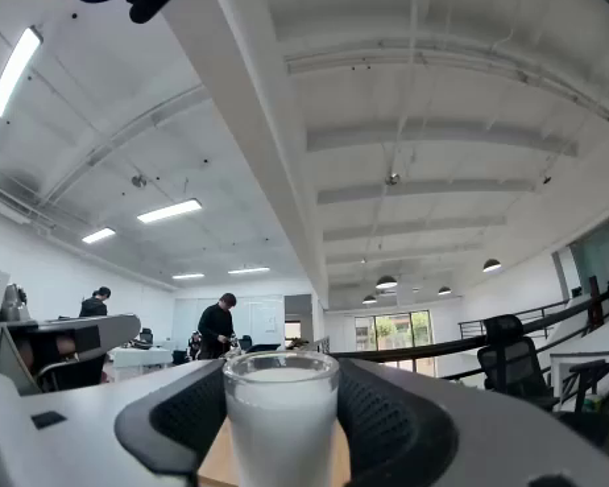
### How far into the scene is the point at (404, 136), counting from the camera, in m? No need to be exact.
2.66 meters

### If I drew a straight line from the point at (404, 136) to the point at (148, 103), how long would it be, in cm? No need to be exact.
338 centimeters

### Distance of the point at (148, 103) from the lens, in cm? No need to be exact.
171 centimeters

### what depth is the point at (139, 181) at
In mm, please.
1975 millimeters

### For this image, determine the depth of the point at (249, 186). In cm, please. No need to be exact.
364 centimeters

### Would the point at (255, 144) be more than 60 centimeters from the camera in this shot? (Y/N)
Y

